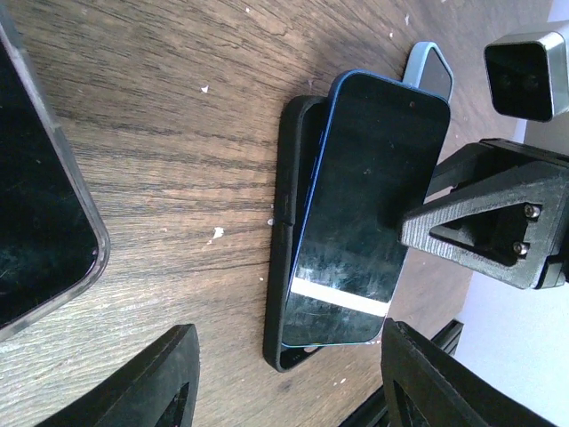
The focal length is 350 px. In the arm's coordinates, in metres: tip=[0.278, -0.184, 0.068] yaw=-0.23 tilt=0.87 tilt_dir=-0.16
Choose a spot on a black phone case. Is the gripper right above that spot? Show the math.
Black phone case: at (303, 119)
Going straight down, the gripper lands at: (166, 270)
Gap right in the image ~ 0.068 m
Gap up in the image ~ 0.050 m
Image right, in the arm's axes = (cos(yaw), sin(yaw)) = (cos(-0.23), sin(-0.23)) = (0.974, -0.228)
Image up, in the arm's axes = (-sin(yaw), cos(yaw)) = (0.228, 0.974)
Move = gap right * image right + gap up * image up = 0.068 * (0.974, -0.228) + 0.050 * (0.228, 0.974) = (0.078, 0.033) m
Goal = tip + move = (0.278, -0.184) + (0.078, 0.033) = (0.356, -0.151) m
Distance to move = sqrt(0.078**2 + 0.033**2) = 0.085 m
Lined up (within 0.02 m)? 0.085 >= 0.02, so no
